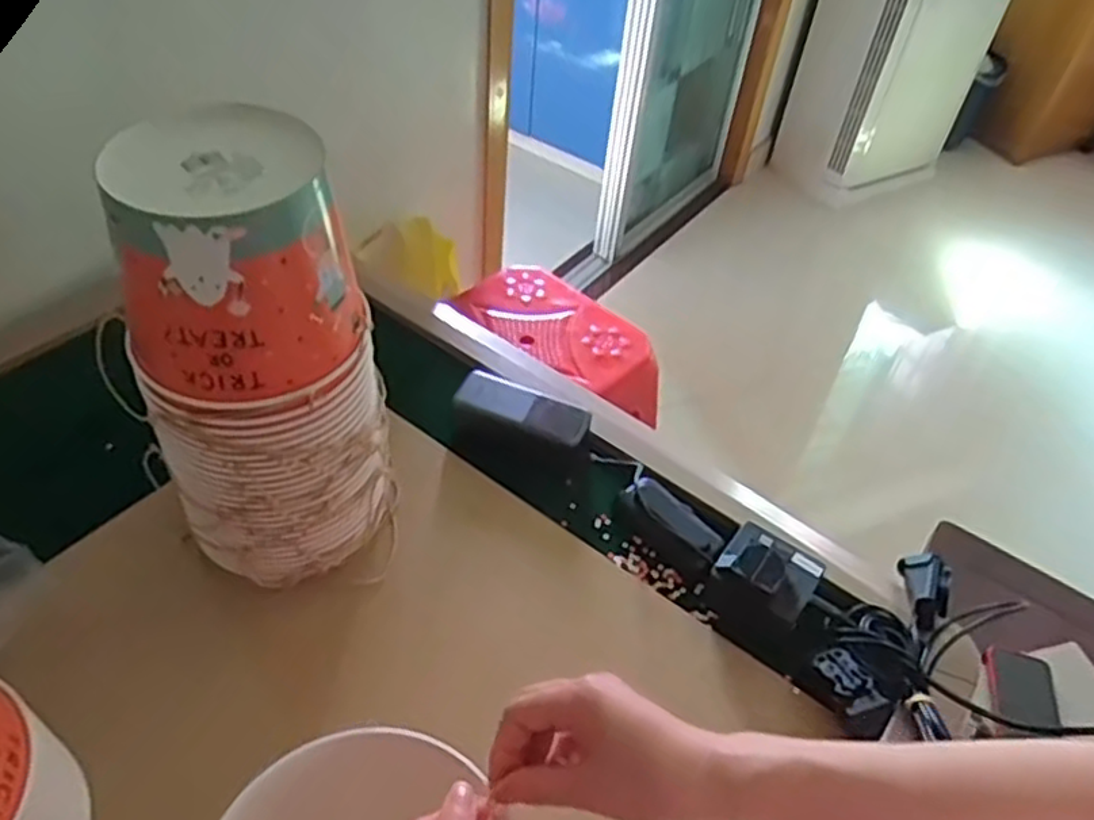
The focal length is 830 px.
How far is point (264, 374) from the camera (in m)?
0.536
